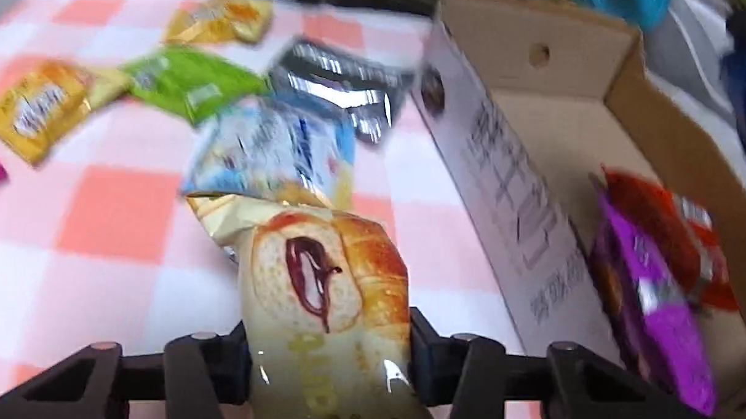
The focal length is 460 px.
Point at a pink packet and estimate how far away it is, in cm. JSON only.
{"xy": [620, 259], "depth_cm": 13.7}
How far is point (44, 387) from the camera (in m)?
0.07
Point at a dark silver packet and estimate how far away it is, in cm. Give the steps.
Location: (367, 90)
Edge pixels: (279, 60), (399, 111)
Span in the image = sqrt((399 - 279)^2 + (111 - 60)^2) = 130 px
Actual span: about 7.9 cm
Depth = focal length * actual span / span in the image = 460 * 7.9 / 130 = 28.0 cm
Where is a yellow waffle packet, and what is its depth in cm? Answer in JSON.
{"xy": [217, 20], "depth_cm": 32.3}
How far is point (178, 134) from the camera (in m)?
0.25
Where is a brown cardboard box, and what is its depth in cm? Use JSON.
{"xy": [531, 93], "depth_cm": 33.2}
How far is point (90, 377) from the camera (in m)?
0.08
